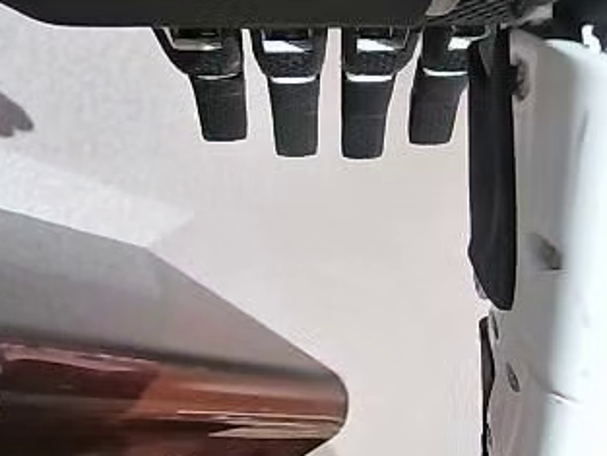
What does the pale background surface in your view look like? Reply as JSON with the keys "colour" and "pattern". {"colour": "off-white", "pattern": "mostly plain"}
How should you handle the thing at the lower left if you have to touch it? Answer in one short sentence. Approach it slowly and touch it gently, since its glossy side could be slippery or easily scratched.
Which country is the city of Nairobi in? Kenya
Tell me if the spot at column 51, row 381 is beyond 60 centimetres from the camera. No
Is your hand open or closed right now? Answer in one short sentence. Your hand looks open, with its dark fingers extended and apart.
